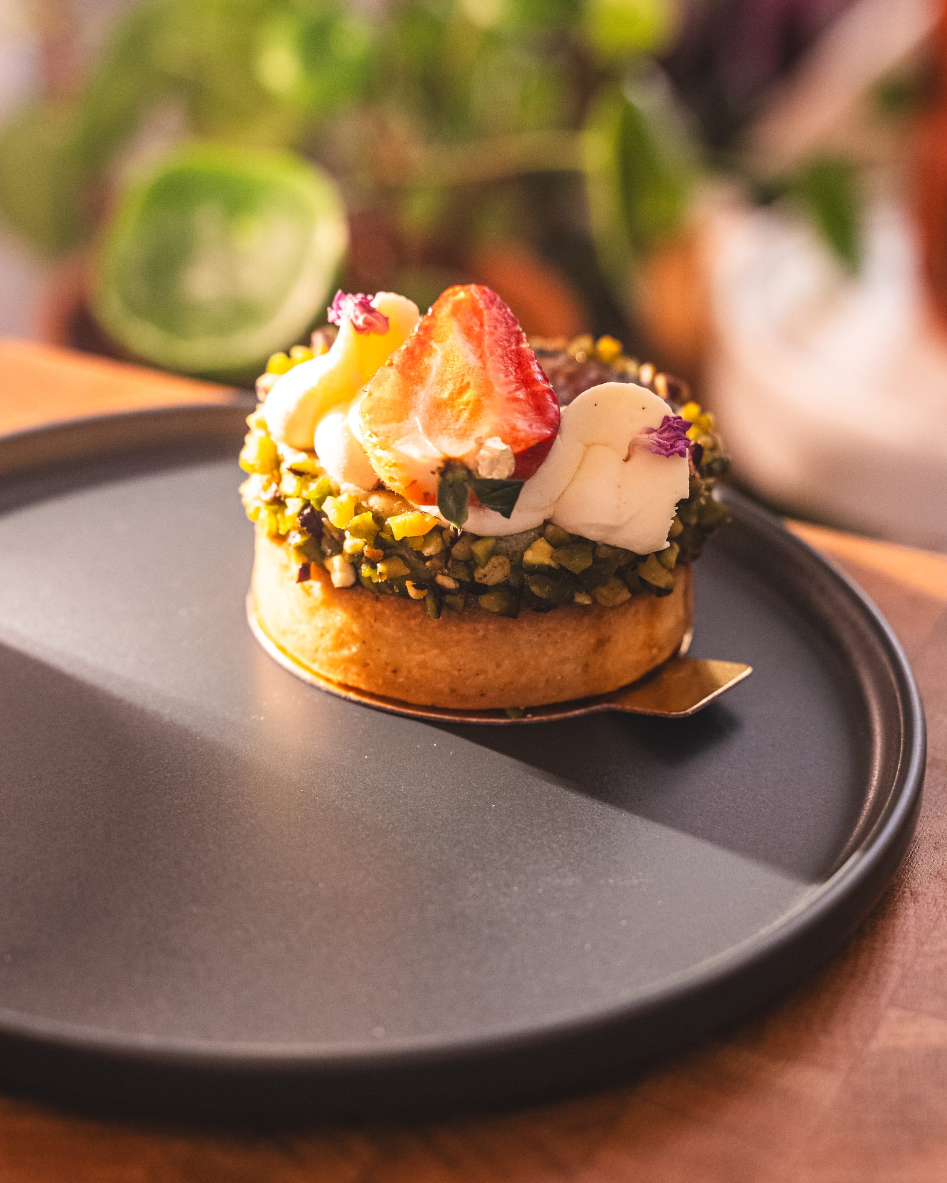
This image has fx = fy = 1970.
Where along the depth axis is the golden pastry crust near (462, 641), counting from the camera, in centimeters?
about 34.0 centimeters
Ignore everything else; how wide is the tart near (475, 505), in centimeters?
about 7.9 centimeters
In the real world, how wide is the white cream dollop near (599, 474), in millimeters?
about 28 millimeters
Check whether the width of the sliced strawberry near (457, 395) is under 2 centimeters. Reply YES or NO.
NO
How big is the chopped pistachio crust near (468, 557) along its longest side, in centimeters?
about 7.9 centimeters
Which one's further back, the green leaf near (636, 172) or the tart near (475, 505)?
the green leaf
